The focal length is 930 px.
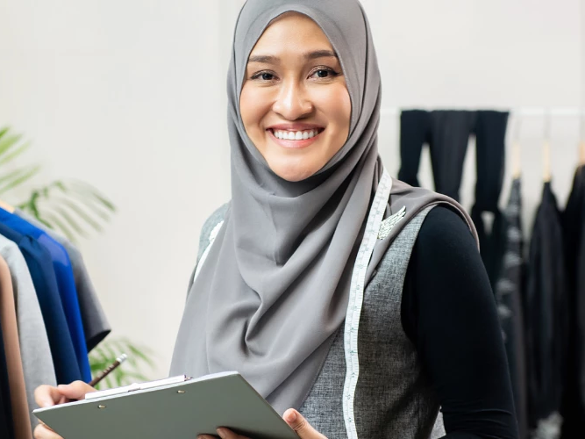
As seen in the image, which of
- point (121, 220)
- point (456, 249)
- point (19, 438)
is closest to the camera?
point (456, 249)

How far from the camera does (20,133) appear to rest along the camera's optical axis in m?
3.07

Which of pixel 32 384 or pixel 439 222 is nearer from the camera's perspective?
pixel 439 222

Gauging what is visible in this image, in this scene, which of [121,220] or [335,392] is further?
[121,220]

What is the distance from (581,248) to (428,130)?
0.54 metres

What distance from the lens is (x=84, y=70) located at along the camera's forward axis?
3.12m

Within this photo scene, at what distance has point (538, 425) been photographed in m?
2.58

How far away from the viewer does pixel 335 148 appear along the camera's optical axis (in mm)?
1153

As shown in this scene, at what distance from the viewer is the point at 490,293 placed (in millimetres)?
1073

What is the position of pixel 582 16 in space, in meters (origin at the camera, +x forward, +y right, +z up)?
(2.93, 0.90, 0.63)

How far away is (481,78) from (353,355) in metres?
1.99

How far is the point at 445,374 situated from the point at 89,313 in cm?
84

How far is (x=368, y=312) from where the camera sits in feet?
3.67

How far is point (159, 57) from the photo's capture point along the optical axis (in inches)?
125

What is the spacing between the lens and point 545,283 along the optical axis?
2.59 m

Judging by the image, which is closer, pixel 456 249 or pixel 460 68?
pixel 456 249

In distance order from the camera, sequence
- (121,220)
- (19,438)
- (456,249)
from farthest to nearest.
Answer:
1. (121,220)
2. (19,438)
3. (456,249)

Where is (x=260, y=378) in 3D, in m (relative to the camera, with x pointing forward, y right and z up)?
(1.15, -0.04, -0.20)

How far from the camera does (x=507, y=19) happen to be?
9.62ft

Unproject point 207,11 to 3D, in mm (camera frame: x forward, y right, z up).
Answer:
(3196, -294, 717)

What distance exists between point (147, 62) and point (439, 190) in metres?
1.12

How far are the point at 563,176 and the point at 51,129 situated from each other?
1.67 metres

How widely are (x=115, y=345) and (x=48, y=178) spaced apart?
0.61 m
